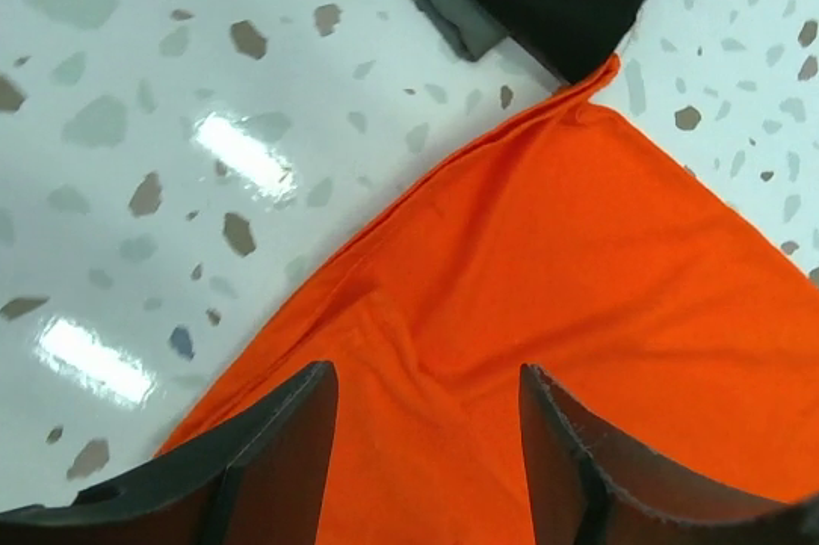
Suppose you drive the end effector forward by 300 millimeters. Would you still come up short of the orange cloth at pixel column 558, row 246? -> nope
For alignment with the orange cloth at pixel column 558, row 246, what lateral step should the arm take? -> right: 63 millimeters
